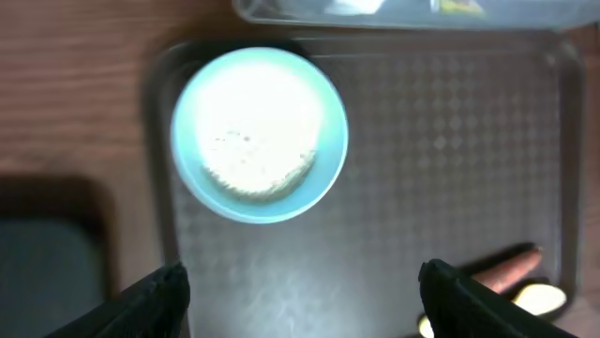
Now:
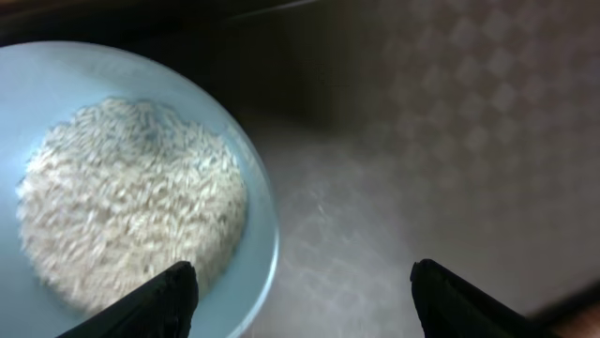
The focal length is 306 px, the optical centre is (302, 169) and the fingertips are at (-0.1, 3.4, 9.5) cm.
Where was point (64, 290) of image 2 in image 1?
[216, 175]
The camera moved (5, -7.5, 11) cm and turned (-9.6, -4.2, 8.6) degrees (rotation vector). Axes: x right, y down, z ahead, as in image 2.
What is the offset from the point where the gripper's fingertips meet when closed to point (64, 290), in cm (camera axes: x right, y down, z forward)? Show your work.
Match in image 1: (216, 175)
Lens distortion: small
Without the rotation = (216, 175) rotated by (9.6, 4.2, -8.6) degrees = (237, 135)
Disparity in x = 237 − 64 = 173 px
Pixels from centre = 237 − 302 = -65 px
Depth = (focal length × move right − pixels from centre × move ahead) / disparity = (306 × 5 − (-65) × 11) / 173 = (1530 − (-715)) / 173 = 2245 / 173 = 13.0 cm
Right of the camera ≈ -10.3 cm
Down from the camera ≈ 5.2 cm
Offset = (right, down, depth) − fingertips = (-10.3, 5.2, 13.0) − (-0.1, 3.4, 9.5) = (-10.2, 1.8, 3.5) cm
Between the fingers? no
